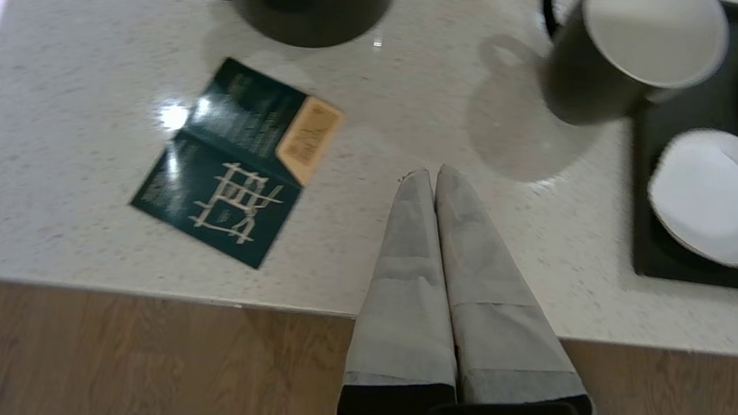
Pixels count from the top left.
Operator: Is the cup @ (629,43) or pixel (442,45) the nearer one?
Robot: Going with the cup @ (629,43).
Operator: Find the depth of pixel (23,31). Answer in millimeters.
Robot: Close to 342 millimeters.
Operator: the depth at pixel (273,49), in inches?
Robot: The camera is 13.9 inches from pixel (273,49).
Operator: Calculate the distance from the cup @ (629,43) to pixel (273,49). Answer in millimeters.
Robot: Close to 250 millimeters.
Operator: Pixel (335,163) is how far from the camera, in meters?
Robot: Close to 0.336 meters.
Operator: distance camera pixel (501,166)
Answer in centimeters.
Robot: Pixel (501,166) sits about 34.5 centimeters away.
